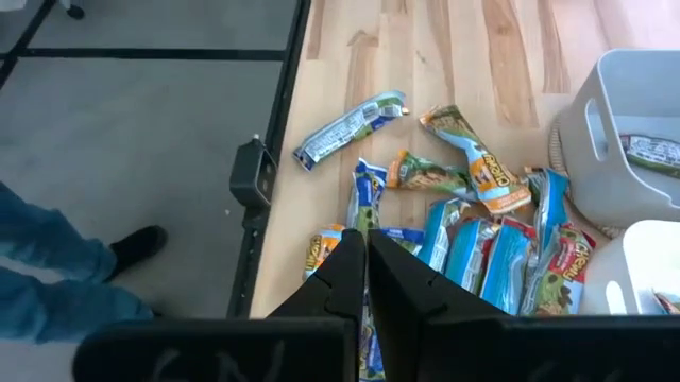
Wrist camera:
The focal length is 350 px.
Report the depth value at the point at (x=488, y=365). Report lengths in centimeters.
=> 3.8 cm
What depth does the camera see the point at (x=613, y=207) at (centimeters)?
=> 27.4 cm
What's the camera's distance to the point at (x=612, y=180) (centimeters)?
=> 26.2 cm
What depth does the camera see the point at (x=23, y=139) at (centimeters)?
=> 146.5 cm
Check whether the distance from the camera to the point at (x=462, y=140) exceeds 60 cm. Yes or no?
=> no
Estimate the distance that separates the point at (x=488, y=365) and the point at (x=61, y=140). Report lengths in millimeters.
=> 1859 mm
